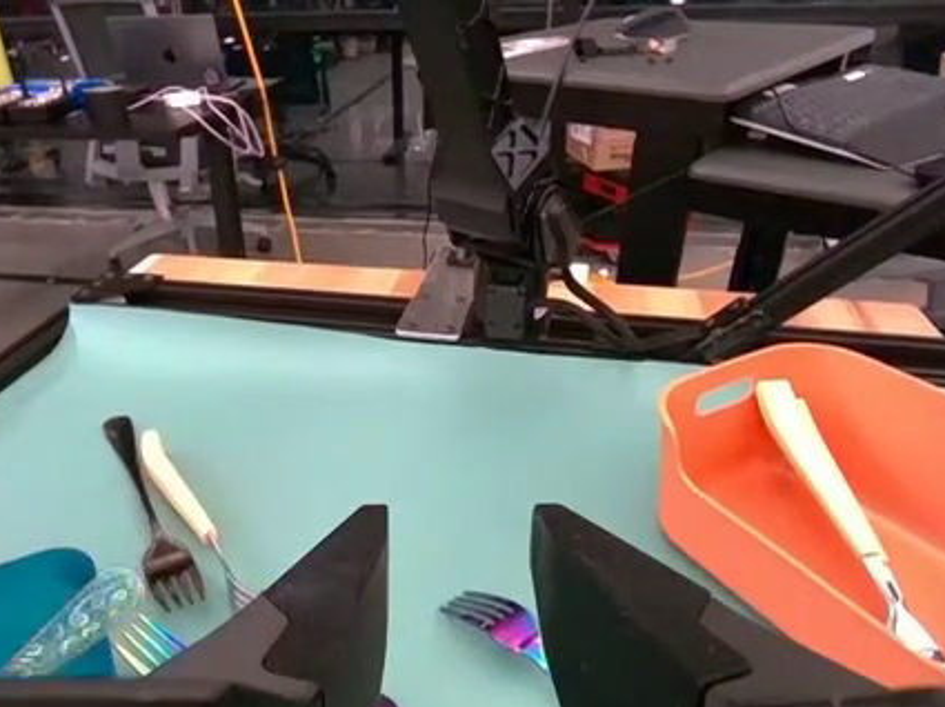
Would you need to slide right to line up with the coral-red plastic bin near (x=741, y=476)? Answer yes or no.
Yes.
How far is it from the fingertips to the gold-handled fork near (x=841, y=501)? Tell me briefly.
32.1cm away.
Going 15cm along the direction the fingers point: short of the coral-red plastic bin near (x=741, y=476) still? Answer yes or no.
Yes.
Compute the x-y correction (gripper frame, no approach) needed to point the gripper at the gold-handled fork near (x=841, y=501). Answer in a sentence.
You'd move 21.0cm right and 10.7cm down.
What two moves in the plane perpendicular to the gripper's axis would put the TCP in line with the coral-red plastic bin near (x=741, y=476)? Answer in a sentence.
You'd move 19.1cm right and 12.4cm down.
